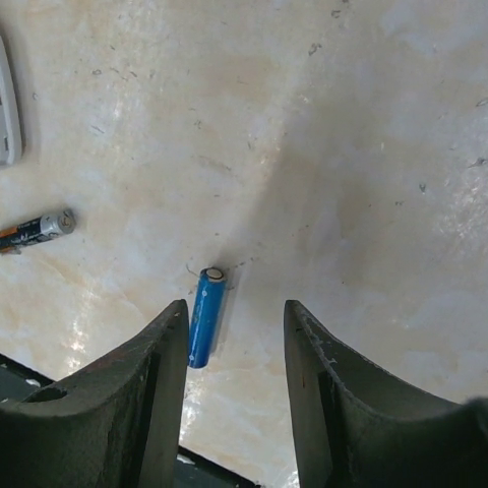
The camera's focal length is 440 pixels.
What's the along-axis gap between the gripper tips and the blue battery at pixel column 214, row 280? About 0.016 metres, forward only.
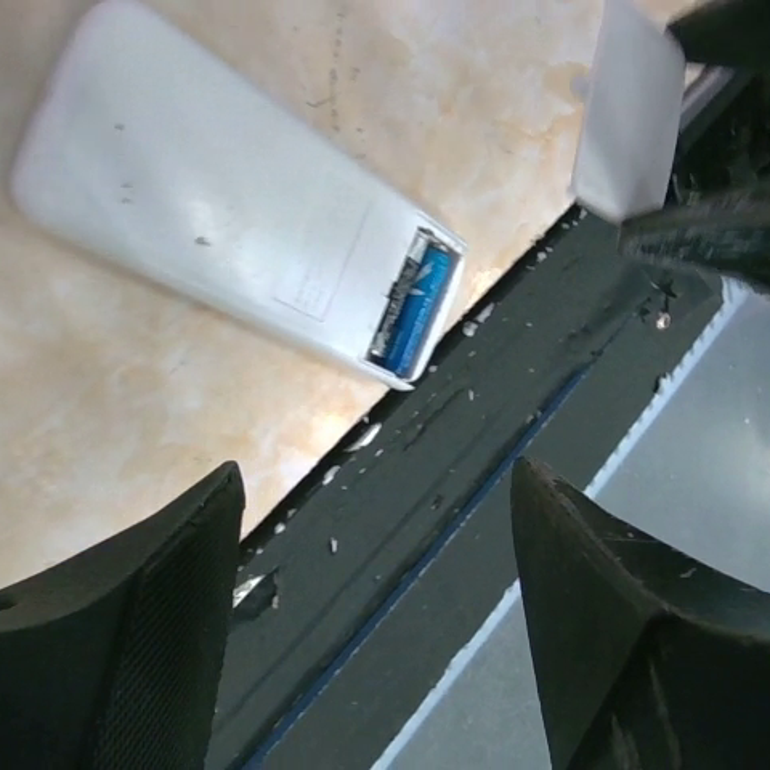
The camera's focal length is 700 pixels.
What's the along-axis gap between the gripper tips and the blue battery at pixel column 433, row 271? About 0.088 metres, forward only.
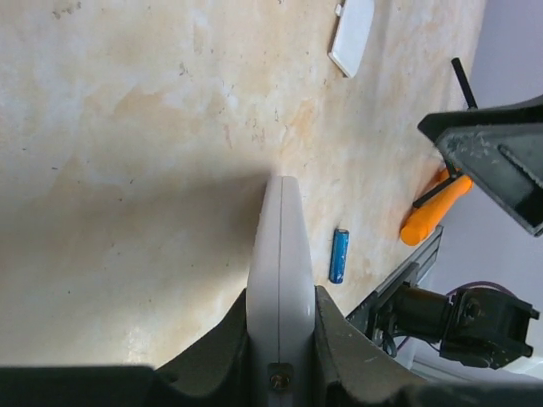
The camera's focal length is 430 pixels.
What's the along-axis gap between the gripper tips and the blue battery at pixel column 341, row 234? About 0.128 metres, forward only.
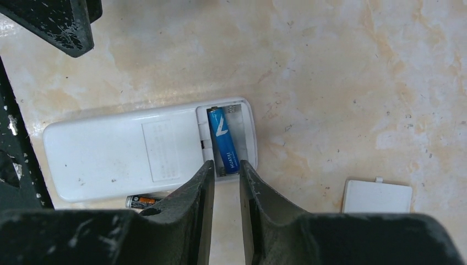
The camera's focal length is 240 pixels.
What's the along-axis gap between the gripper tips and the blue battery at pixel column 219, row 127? About 0.024 metres, forward only.
